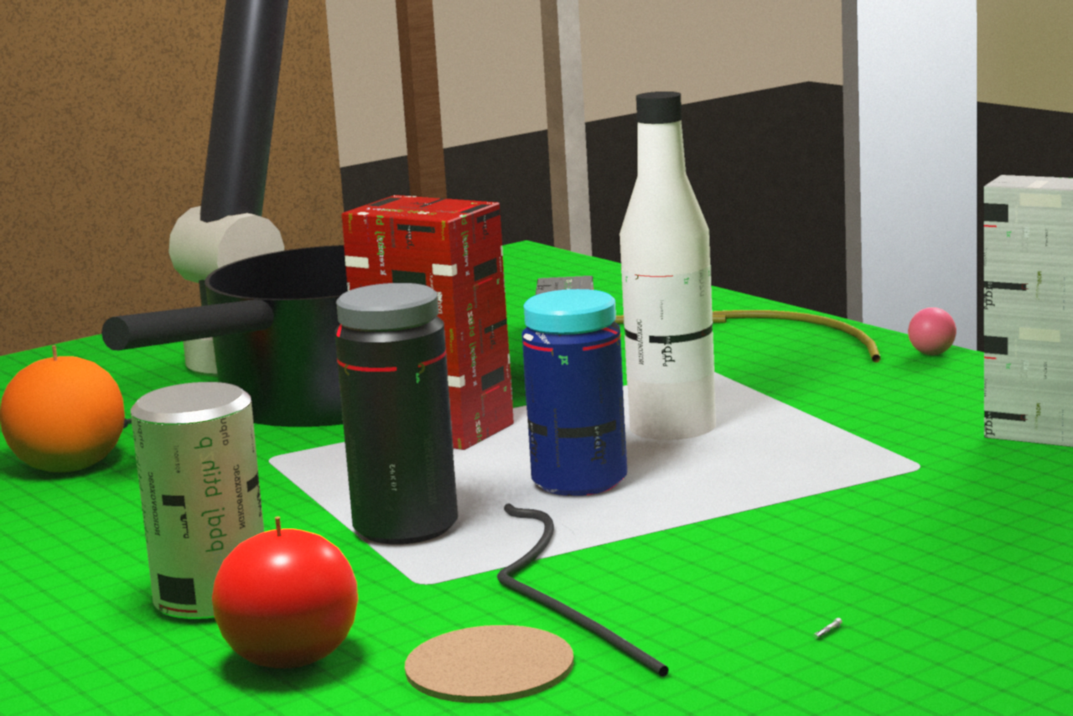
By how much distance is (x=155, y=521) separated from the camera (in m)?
1.141

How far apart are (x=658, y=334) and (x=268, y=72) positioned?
0.416 m

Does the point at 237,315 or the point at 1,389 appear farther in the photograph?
the point at 1,389

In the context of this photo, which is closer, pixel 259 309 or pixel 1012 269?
pixel 1012 269

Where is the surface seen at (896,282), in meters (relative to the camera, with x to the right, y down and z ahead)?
(0.510, -0.107, 2.936)

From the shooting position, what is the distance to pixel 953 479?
4.271 ft

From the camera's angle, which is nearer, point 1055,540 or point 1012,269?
point 1055,540

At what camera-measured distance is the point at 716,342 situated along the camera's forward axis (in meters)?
1.638

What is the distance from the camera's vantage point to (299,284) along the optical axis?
1622mm

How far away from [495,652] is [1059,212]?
486mm

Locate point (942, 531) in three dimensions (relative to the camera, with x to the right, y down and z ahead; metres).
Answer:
(0.239, 0.102, 1.219)

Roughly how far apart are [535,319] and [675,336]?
13.8cm

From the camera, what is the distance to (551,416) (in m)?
1.296

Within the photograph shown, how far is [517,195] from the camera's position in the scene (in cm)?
591.7

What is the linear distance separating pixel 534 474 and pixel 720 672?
0.301m

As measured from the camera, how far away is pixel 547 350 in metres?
1.284

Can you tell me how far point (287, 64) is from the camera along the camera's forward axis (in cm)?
314.2
